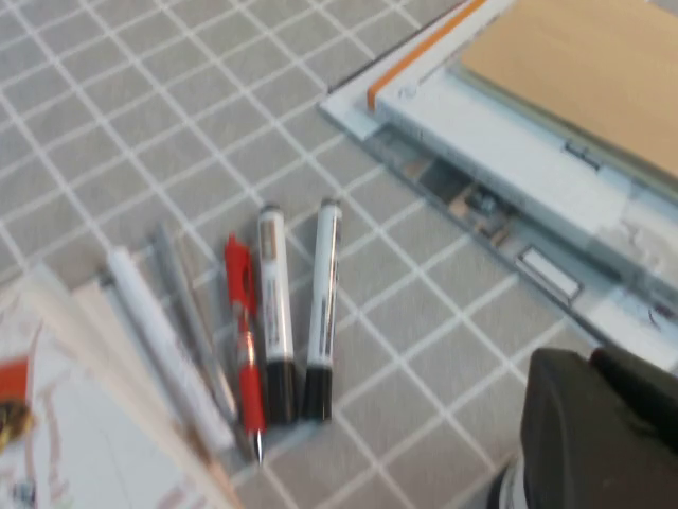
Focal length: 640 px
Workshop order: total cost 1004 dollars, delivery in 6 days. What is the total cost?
The total cost is 1004 dollars.
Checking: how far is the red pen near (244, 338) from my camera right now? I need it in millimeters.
From the viewpoint of this photo, the red pen near (244, 338) is 365 mm away.
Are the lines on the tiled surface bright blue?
No, the lines between the grey tiles are pale, close to white.
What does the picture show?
A slightly blurry view of a grey tiled surface with pens and markers in a row, papers at the left, stacked flat items at the upper right, and a dark gripper part at the lower right.
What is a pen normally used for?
A pen is normally used for writing or drawing with ink.
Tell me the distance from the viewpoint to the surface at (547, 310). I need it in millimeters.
The surface at (547, 310) sits 380 mm from the camera.
